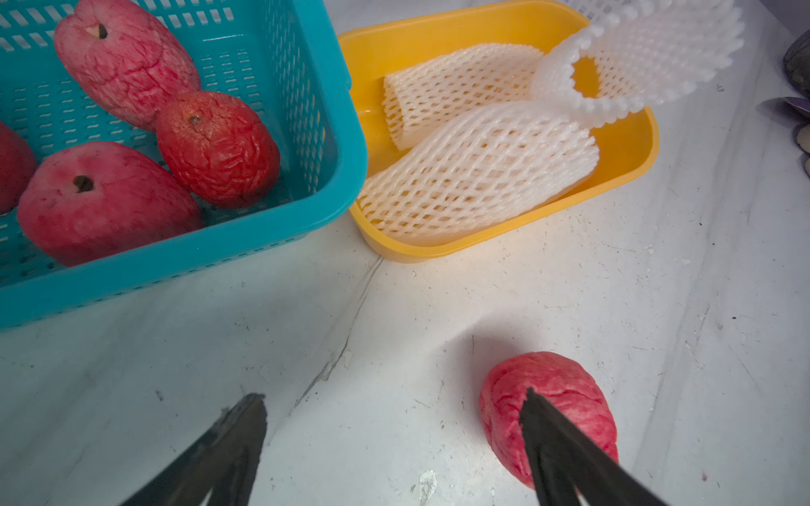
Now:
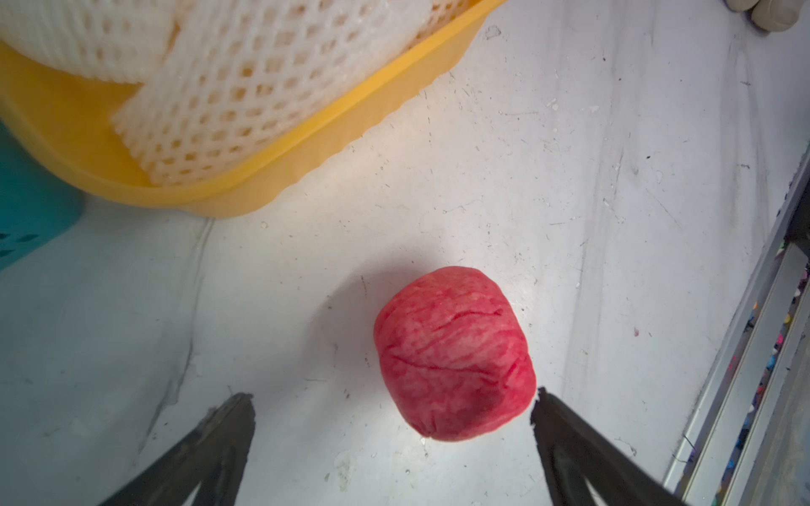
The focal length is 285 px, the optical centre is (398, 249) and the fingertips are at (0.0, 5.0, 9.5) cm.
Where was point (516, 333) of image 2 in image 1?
[611, 422]
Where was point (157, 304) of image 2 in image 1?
[333, 305]
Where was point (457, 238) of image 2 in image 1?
[551, 331]
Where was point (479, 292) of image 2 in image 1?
[584, 380]
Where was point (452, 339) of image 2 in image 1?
[563, 407]
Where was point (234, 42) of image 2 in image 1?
[460, 168]
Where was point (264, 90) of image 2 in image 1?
[469, 198]
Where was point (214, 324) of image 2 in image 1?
[364, 333]
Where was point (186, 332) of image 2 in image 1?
[346, 331]
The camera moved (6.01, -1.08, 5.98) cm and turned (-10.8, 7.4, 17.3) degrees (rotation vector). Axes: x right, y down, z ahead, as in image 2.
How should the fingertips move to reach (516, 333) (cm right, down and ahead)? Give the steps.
In image 1: (611, 422)
Lens distortion: small
Without the rotation = (611, 422) rotated by (10.8, -7.4, -17.3) degrees = (574, 292)
Parallax in x = 574 - 516 = 58 px
Pixels from centre = 574 - 398 = 176 px
Depth = (focal length * move right - pixels from centre * move ahead) / parallax = (285 * 6.01 - 176 * 5.98) / 58 = (1712.85 - 1052.48) / 58 = 660.37 / 58 = 11.4 cm
Right of the camera ≈ 4.7 cm
Down from the camera ≈ 3.1 cm
Offset = (right, down, depth) - fingertips = (4.7, 3.1, 11.4) - (0.0, 5.0, 9.5) = (4.7, -1.9, 1.9) cm
Between the fingers? no
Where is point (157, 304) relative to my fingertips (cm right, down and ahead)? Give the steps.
In image 1: (333, 305)
Lens distortion: small
Without the rotation = (333, 305) rotated by (10.8, -7.4, -17.3) degrees = (308, 275)
Parallax in x = 308 - 157 = 151 px
Pixels from centre = 308 - 398 = -90 px
Depth = (focal length * move right - pixels from centre * move ahead) / parallax = (285 * 6.01 - (-90) * 5.98) / 151 = (1712.85 - (-538.2)) / 151 = 2251.05 / 151 = 14.9 cm
Right of the camera ≈ -12.6 cm
Down from the camera ≈ 2.7 cm
Offset = (right, down, depth) - fingertips = (-12.6, 2.7, 14.9) - (0.0, 5.0, 9.5) = (-12.6, -2.3, 5.4) cm
Between the fingers? no
